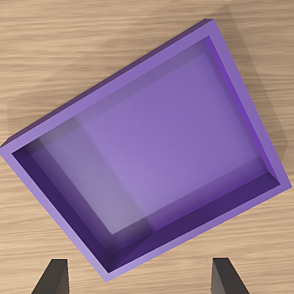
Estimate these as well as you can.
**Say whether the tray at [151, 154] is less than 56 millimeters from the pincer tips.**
no

